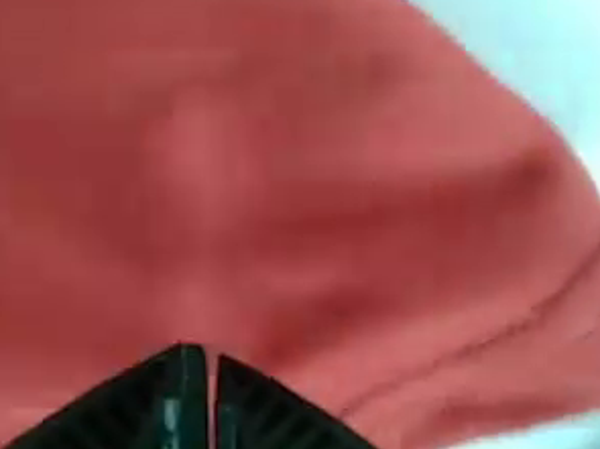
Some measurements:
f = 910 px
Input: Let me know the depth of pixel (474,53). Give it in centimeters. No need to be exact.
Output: Depth: 15 cm.
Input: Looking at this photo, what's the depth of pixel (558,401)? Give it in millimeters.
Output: Approximately 170 mm.
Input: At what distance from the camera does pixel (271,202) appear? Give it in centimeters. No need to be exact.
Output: I'd estimate 16 cm.
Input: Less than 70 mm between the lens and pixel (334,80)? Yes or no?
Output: No
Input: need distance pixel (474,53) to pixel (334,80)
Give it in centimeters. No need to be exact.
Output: Roughly 2 cm in a straight line.
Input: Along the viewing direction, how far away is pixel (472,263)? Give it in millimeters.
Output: It's roughly 159 mm from the lens.
